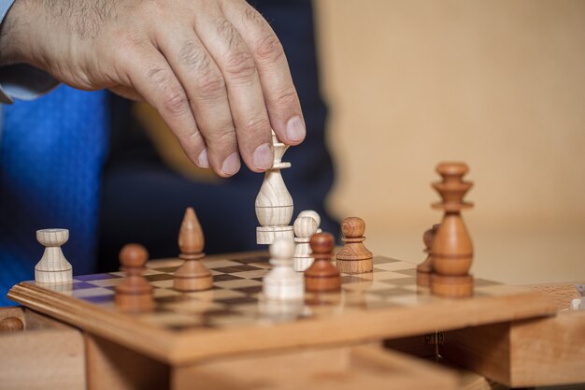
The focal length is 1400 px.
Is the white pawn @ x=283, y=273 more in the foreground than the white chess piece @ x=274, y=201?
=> yes
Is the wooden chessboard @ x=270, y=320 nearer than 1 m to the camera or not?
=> yes
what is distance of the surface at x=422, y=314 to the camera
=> The z-distance from the camera to the surface at x=422, y=314 is 70.1 cm.
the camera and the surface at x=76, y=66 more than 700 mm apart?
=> yes
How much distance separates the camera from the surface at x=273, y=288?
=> Measured from the camera, the surface at x=273, y=288 is 72.8 cm away.
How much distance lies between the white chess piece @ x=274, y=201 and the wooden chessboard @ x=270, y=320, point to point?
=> The wooden chessboard @ x=270, y=320 lies at a distance from the white chess piece @ x=274, y=201 of about 20.5 cm.
